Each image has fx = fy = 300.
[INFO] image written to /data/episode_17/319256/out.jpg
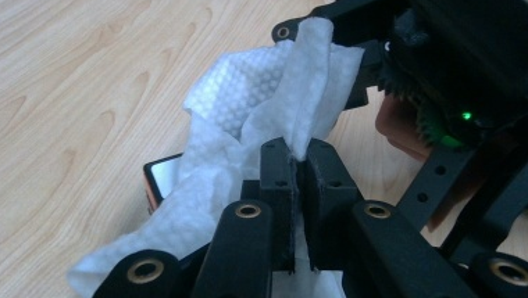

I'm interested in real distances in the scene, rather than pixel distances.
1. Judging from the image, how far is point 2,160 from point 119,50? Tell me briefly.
129 mm or so.
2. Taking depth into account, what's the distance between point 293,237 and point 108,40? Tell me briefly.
About 279 mm apart.
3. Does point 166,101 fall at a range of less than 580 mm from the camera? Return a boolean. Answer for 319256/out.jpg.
true
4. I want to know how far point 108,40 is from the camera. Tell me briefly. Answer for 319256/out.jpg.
280 mm from the camera.
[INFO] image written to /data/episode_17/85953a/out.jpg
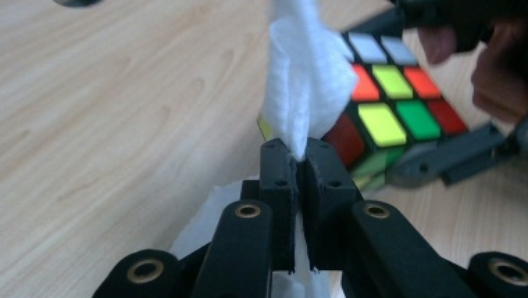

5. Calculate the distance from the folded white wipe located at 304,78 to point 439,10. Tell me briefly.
Roughly 85 mm in a straight line.
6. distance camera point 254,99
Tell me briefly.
Depth: 260 mm.
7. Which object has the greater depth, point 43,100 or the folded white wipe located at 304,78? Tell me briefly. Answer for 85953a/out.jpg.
I think point 43,100.
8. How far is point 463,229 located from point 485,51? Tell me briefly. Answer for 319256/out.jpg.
Estimated: 54 mm.
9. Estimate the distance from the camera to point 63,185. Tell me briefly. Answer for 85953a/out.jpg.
The camera is 192 mm from point 63,185.
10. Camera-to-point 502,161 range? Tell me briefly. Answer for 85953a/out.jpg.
Its depth is about 106 mm.
